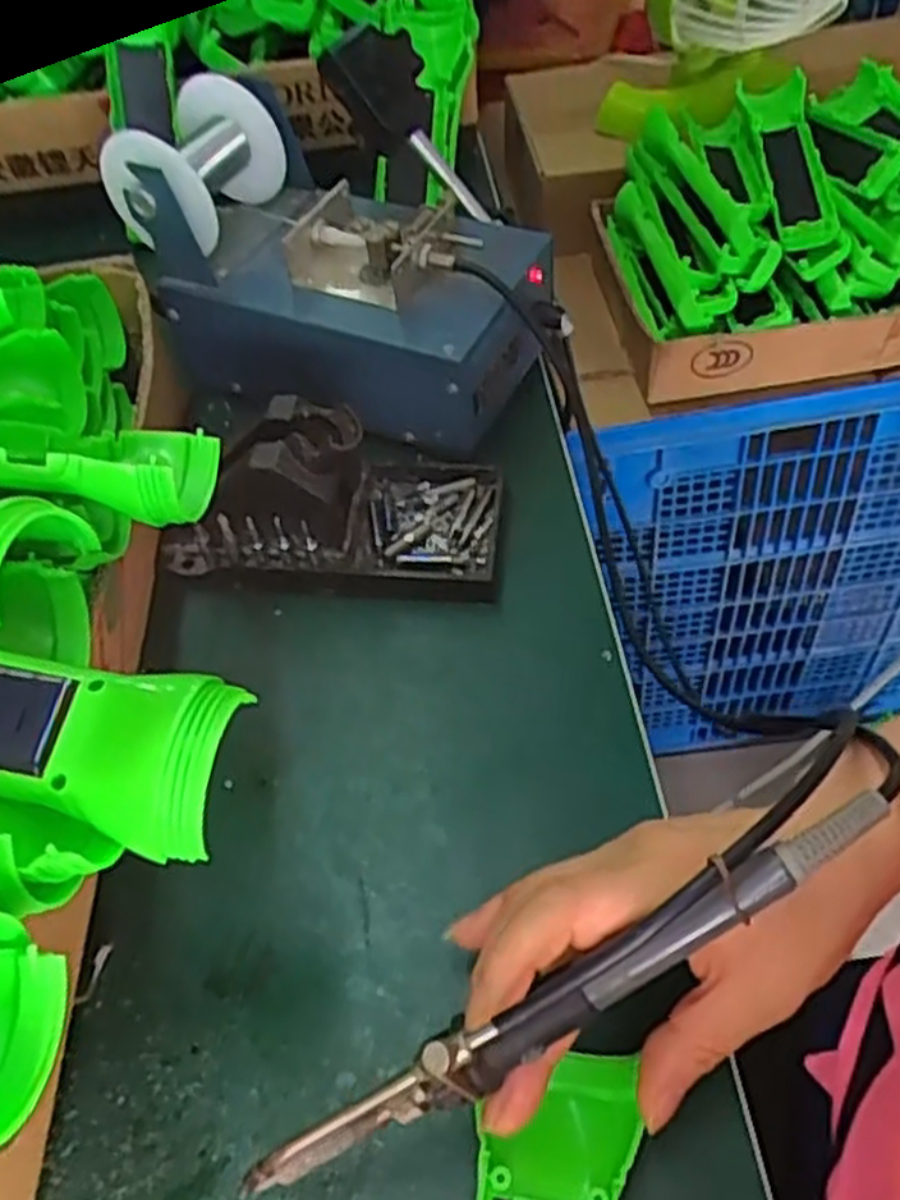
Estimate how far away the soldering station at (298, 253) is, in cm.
50.2
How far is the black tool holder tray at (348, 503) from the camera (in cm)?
44.9
